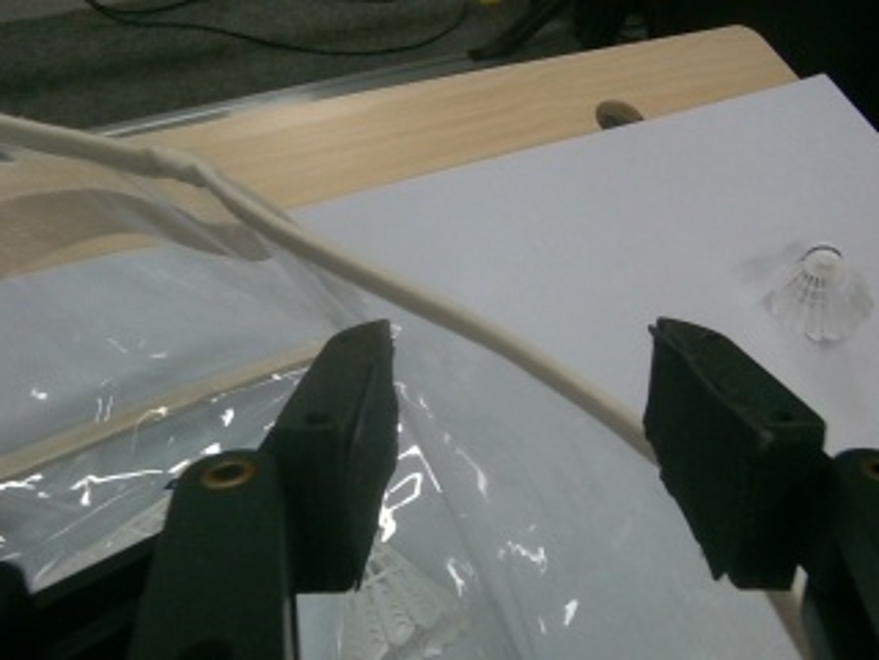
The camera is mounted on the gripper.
If the camera swivels sideways, in which direction, right or left, is the white shuttlecock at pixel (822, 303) lost before it is ever centred?
[a] right
[b] left
b
Cutting the print down the middle and keeping only the left piece, would you still have most of the white shuttlecock?
[a] yes
[b] no
b
